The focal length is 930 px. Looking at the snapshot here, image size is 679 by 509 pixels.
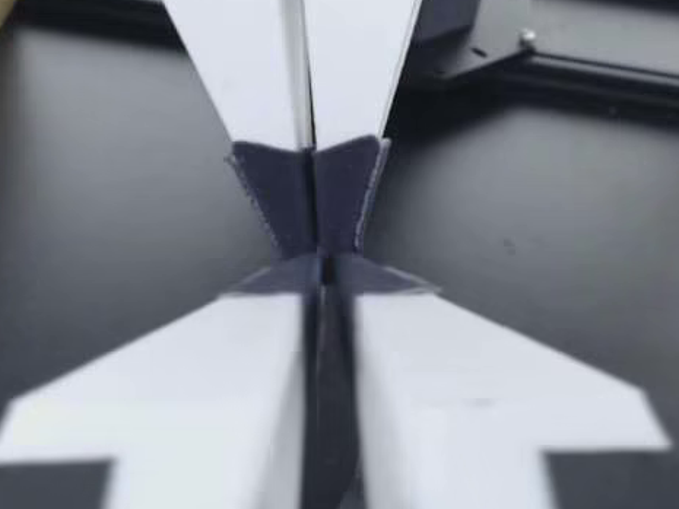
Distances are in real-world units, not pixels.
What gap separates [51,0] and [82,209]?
7.22 inches

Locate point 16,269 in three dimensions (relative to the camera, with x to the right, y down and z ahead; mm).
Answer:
(-142, 6, 413)

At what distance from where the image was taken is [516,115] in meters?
0.548

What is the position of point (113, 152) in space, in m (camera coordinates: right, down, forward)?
(-0.116, -0.053, 0.478)

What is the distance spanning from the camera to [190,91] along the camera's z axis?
52.6 centimetres

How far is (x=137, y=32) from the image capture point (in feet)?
1.845

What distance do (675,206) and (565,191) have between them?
6.1cm

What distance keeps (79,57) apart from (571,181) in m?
0.288

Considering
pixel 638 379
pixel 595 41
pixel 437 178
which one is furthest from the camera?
pixel 595 41

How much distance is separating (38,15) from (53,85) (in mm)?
75

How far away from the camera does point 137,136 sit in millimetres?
490

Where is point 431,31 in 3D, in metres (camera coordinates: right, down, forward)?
(0.055, -0.134, 0.554)

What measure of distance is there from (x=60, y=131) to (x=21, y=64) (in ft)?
0.219

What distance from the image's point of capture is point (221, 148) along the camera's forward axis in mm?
492

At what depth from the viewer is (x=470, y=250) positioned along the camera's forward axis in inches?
18.03

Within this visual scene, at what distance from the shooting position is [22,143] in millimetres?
474

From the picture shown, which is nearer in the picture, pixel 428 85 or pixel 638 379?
pixel 638 379

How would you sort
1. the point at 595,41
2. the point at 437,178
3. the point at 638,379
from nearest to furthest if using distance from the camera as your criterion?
the point at 638,379 < the point at 437,178 < the point at 595,41

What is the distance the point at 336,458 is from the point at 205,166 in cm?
18.4

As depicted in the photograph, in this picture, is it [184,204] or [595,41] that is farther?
[595,41]

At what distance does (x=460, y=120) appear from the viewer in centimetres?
53.7

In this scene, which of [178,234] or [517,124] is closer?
[178,234]

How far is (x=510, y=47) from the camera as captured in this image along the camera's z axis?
0.562 metres
